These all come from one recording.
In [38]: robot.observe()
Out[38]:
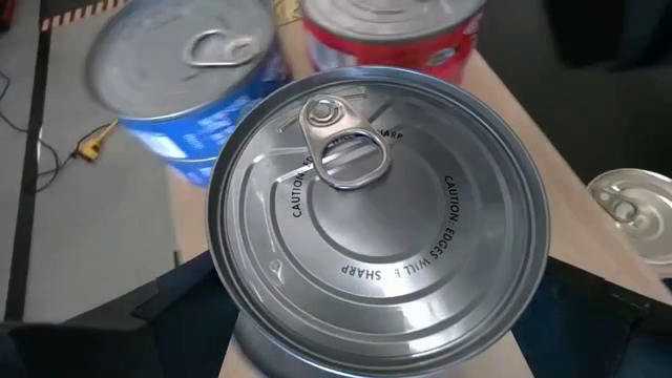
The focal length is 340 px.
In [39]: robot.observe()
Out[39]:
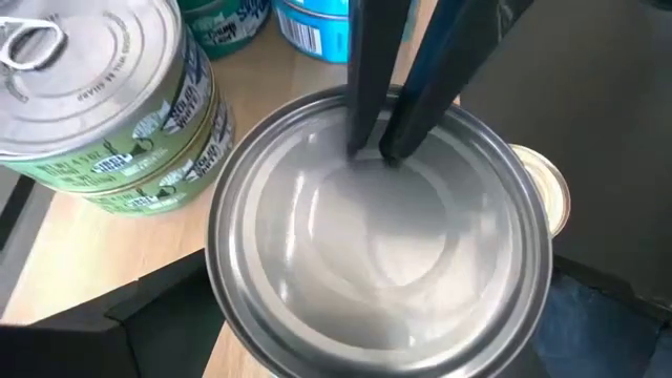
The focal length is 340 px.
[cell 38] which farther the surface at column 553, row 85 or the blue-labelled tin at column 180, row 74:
the surface at column 553, row 85
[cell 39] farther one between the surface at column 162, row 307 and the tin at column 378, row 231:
the tin at column 378, row 231
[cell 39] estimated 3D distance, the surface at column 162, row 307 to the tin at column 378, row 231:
2 inches
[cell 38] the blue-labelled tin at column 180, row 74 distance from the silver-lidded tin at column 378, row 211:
4 inches
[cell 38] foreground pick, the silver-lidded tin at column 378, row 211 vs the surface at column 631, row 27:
the silver-lidded tin at column 378, row 211
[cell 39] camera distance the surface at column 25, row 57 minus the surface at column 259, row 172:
1 inch
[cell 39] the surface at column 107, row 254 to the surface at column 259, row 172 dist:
4 inches
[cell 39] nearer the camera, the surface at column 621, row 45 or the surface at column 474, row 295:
the surface at column 474, row 295
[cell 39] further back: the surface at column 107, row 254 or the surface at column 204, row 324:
the surface at column 107, row 254
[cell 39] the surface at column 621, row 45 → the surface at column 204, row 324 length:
19 inches
